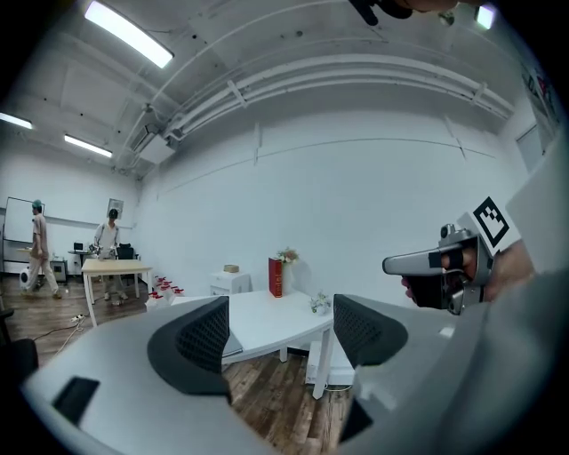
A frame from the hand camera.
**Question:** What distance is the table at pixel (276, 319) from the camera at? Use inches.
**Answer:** Approximately 24.1 inches.

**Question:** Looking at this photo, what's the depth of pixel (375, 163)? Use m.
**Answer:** I'd say 1.079 metres.

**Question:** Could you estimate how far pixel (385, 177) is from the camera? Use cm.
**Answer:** Roughly 104.1 centimetres from the viewpoint.

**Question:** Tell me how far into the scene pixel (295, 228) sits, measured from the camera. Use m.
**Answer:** About 1.259 metres from the camera.

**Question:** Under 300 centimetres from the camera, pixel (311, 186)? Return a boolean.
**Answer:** true

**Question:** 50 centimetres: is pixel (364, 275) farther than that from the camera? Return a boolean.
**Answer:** true

